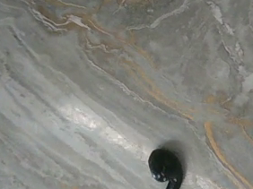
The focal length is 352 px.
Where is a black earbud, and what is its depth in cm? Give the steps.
Pixel: (165, 174)
Opposite edges: (156, 180), (183, 173)
Apparent size = sqrt((183 - 156)^2 + (180 - 173)^2) = 28 px
True size: about 1.3 cm
Depth = focal length * true size / apparent size = 352 * 1.3 / 28 = 16.3 cm
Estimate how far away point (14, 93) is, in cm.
18.8
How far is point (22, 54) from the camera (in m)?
0.179
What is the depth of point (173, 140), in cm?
17.0
